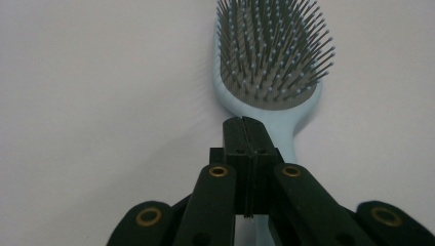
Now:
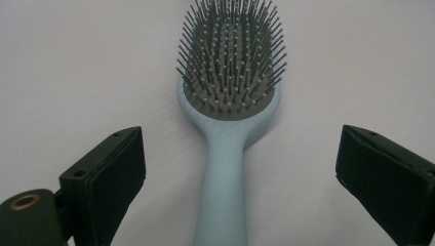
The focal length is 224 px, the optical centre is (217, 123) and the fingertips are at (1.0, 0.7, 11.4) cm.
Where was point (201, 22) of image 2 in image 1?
[226, 10]
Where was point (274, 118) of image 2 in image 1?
[315, 109]
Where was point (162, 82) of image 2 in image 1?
[185, 71]
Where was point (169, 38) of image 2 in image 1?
[188, 30]
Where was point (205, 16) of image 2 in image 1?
[229, 5]
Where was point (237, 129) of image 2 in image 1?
[285, 119]
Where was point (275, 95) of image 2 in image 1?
[317, 87]
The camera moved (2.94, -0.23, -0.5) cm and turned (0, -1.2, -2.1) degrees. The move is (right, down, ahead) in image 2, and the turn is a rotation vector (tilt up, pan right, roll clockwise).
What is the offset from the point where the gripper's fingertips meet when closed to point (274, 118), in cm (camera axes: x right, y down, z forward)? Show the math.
Same point in image 1: (315, 109)
Lens distortion: small
Corrected for the turn = (315, 109) rotated by (0, 1.2, 2.1) degrees = (321, 113)
Parallax in x = 321 - 274 = 47 px
Pixels from centre = 321 - 217 = 104 px
Depth = (focal length * move right - pixels from centre * move ahead) / parallax = (224 * 2.94 - 104 * (-0.5)) / 47 = (658.56 - (-52)) / 47 = 710.56 / 47 = 15.1 cm
Right of the camera = (x - centre x) * depth / focal length = (274 - 217) * 15.1 / 224 = 3.8 cm
Down from the camera = (y - centre y) * depth / focal length = (118 - 123) * 15.1 / 224 = -0.3 cm
Offset = (right, down, depth) - fingertips = (3.8, -0.3, 15.1) - (1.0, 0.7, 11.4) = (2.8, -1.0, 3.7) cm
Between the fingers? no
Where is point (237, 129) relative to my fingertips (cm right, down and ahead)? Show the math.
Same point in image 1: (285, 119)
Lens distortion: small
Corrected for the turn = (285, 119) rotated by (0, 1.2, 2.1) degrees = (290, 122)
Parallax in x = 290 - 237 = 53 px
Pixels from centre = 290 - 217 = 73 px
Depth = (focal length * move right - pixels from centre * move ahead) / parallax = (224 * 2.94 - 73 * (-0.5)) / 53 = (658.56 - (-36.5)) / 53 = 695.06 / 53 = 13.1 cm
Right of the camera = (x - centre x) * depth / focal length = (237 - 217) * 13.1 / 224 = 1.2 cm
Down from the camera = (y - centre y) * depth / focal length = (129 - 123) * 13.1 / 224 = 0.4 cm
Offset = (right, down, depth) - fingertips = (1.2, 0.4, 13.1) - (1.0, 0.7, 11.4) = (0.2, -0.3, 1.7) cm
Between the fingers? no
